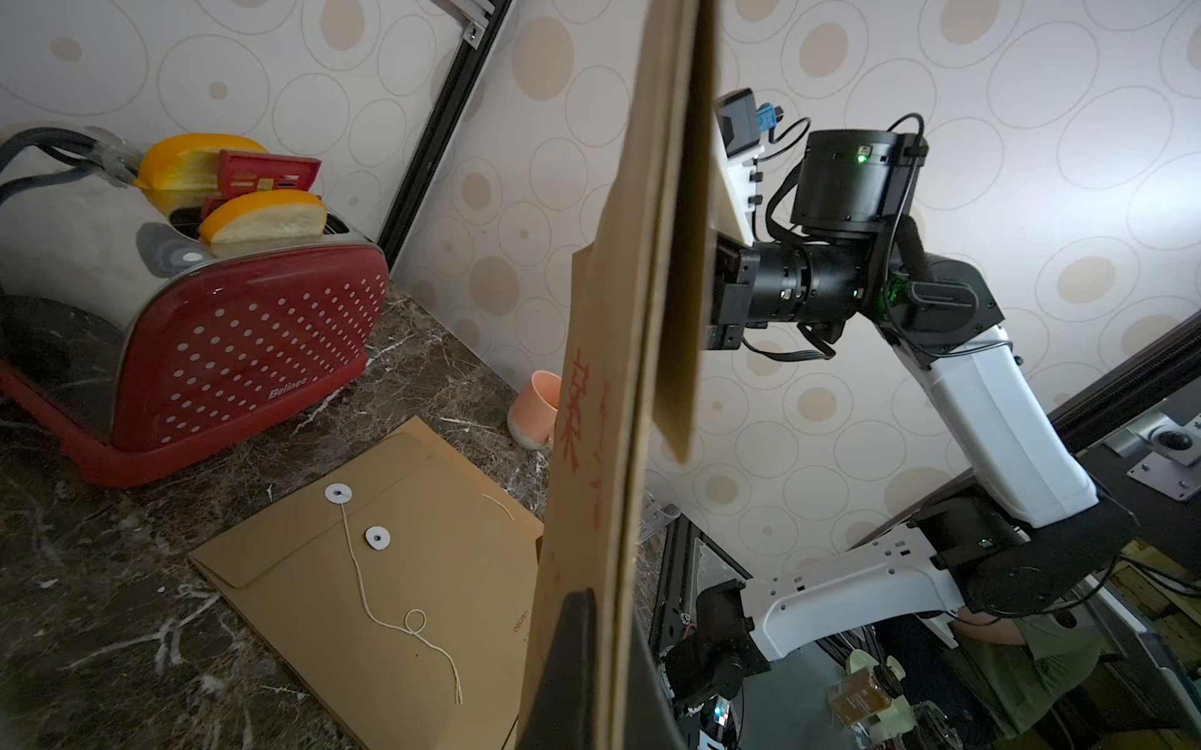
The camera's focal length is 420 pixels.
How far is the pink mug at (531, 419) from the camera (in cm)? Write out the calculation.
Actual size ~ 11.5 cm
Opposite edges: (526, 447), (540, 371)
Size in the image = sqrt((540 - 526)**2 + (447 - 371)**2) = 77 px
Distance = focal length * actual size / size in the image = 420 * 11.5 / 77 = 62.7 cm
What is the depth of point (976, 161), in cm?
55.2
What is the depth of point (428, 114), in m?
0.703
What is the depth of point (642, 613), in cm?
58.9
